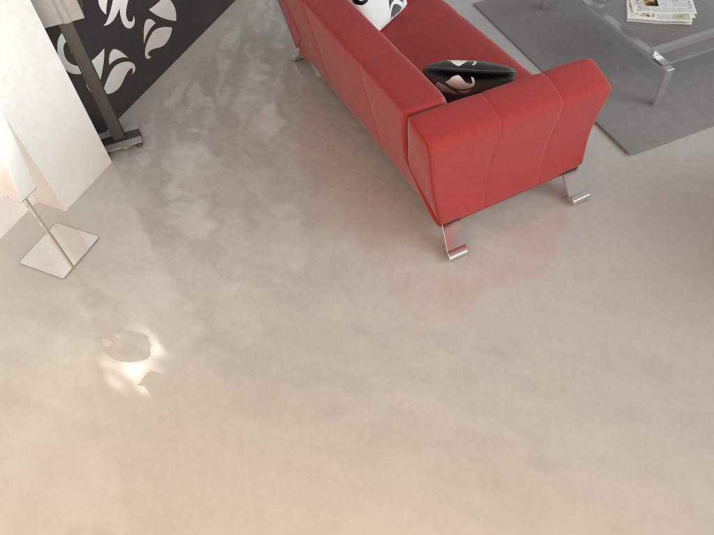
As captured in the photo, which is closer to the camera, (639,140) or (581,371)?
(581,371)

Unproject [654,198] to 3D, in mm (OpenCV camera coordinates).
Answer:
(1470, -343, 3056)

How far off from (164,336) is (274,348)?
502 mm

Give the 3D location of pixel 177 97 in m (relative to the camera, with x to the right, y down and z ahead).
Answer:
(-1.11, -1.05, 3.81)

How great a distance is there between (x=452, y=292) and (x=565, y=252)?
1.91 feet

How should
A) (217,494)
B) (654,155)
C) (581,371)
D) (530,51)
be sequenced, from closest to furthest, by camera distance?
(217,494)
(581,371)
(654,155)
(530,51)

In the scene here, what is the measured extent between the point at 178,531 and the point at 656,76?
3.46m

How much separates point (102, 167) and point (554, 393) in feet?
8.59

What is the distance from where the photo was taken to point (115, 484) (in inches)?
92.3

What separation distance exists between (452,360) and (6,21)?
2.39 m

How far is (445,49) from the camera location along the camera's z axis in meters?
3.27

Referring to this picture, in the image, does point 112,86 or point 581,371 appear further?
point 112,86

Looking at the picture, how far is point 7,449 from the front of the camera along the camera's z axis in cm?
246

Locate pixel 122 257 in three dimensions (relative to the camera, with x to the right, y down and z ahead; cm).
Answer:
(-115, -5, 304)

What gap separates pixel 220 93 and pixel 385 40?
1.42 meters

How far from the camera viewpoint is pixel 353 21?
286cm

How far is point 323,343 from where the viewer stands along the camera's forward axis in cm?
266

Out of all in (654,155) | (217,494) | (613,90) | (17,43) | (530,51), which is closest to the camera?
(217,494)

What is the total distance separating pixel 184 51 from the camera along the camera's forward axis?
411 cm

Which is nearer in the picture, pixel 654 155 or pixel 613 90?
pixel 654 155

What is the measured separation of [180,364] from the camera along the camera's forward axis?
2646 mm

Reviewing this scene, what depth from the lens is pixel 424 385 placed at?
2.51 metres

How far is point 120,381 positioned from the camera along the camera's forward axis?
261cm
